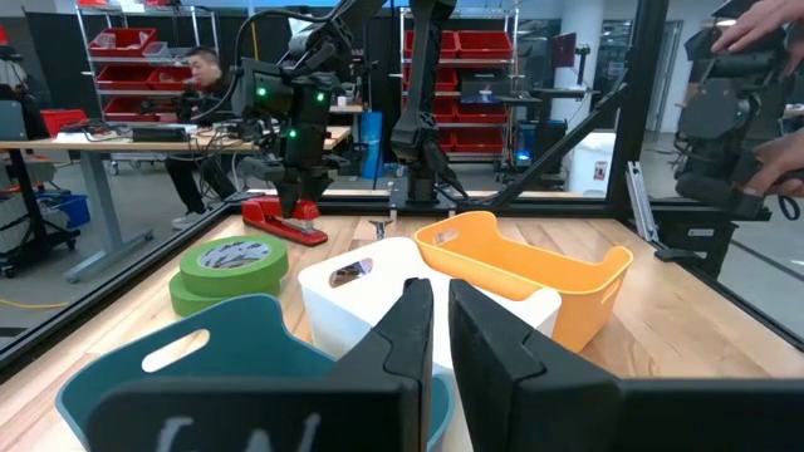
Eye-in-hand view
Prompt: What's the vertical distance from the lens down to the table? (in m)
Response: 0.253 m

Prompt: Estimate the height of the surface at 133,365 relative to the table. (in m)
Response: 0.070 m

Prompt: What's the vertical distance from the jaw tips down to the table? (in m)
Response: 0.195 m

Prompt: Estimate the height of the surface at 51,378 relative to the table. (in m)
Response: 0.000 m

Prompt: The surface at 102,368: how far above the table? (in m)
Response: 0.079 m

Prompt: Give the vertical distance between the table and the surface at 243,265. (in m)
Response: 0.048 m

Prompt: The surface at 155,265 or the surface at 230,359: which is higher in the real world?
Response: the surface at 230,359

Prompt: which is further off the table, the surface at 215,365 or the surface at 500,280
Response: the surface at 500,280

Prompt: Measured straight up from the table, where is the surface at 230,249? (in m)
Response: 0.052 m

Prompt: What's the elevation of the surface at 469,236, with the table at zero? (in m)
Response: 0.055 m

